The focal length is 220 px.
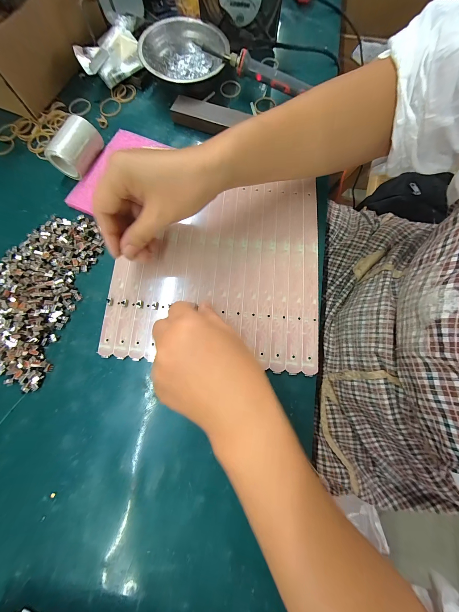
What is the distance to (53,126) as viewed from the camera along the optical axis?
340 mm

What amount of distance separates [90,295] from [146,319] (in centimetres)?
8.2

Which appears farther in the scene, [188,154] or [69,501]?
[69,501]

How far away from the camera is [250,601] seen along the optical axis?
0.194m

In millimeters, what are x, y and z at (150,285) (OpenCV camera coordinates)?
(-92, -24, 259)

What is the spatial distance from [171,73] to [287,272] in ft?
1.275

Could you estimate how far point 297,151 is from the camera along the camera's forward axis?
22.3cm

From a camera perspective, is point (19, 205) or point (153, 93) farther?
point (153, 93)

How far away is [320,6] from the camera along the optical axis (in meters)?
0.384

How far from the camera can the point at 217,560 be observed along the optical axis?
203 millimetres

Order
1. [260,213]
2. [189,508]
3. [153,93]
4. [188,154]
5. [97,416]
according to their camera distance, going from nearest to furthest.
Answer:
1. [188,154]
2. [189,508]
3. [97,416]
4. [260,213]
5. [153,93]

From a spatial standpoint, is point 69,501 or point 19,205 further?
point 19,205

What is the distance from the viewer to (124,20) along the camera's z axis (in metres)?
0.344

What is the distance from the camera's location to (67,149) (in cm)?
27.7

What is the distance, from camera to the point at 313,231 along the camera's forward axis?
27.5 cm

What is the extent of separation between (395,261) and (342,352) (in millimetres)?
142

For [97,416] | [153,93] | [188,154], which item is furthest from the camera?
[153,93]

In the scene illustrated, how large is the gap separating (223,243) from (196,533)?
29.6 centimetres

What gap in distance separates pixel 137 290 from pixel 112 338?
6.0 cm

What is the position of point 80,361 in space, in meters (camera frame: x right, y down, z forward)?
(-0.167, 0.062, 0.247)

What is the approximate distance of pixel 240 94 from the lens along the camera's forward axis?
0.344 m

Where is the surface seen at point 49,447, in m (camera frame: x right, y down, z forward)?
(-0.183, 0.144, 0.226)

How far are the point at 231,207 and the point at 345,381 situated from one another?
0.276m
